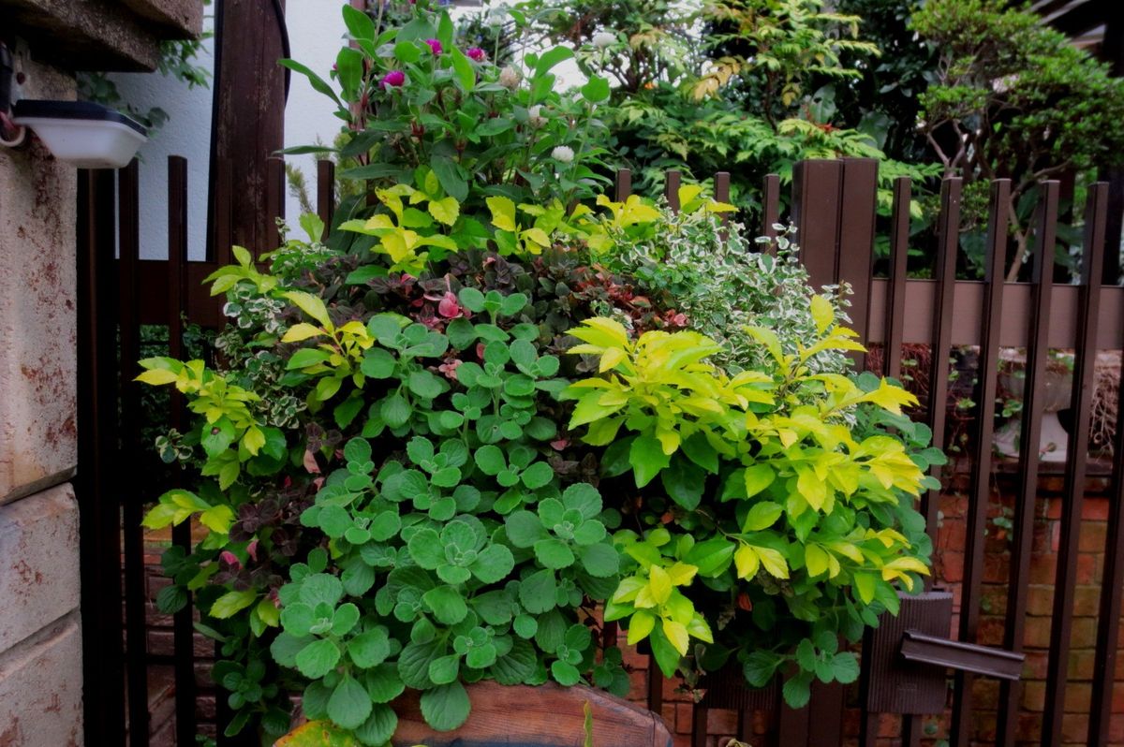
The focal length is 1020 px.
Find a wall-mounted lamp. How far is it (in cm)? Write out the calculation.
Pixel: (82, 131)
Edge pixels: (12, 111), (139, 147)
Apparent size = sqrt((139 - 12)^2 + (147 - 111)^2) = 132 px
Physical size ≈ 11.2 cm
Distance = focal length * physical size / apparent size = 1020 * 11.2 / 132 = 86.5 cm
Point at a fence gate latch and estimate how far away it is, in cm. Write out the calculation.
Pixel: (924, 657)
Edge pixels: (864, 667), (1021, 653)
Apparent size = sqrt((1021 - 864)^2 + (667 - 653)^2) = 158 px
Physical size ≈ 16.5 cm
Distance = focal length * physical size / apparent size = 1020 * 16.5 / 158 = 106.5 cm
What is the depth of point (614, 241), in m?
0.93
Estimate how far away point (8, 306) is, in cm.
88.7
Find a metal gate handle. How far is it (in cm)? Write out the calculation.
Pixel: (961, 655)
Edge pixels: (901, 644), (1022, 667)
Apparent size = sqrt((1022 - 901)^2 + (667 - 644)^2) = 123 px
Physical size ≈ 12.7 cm
Distance = focal length * physical size / apparent size = 1020 * 12.7 / 123 = 105.3 cm
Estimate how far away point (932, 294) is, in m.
1.09
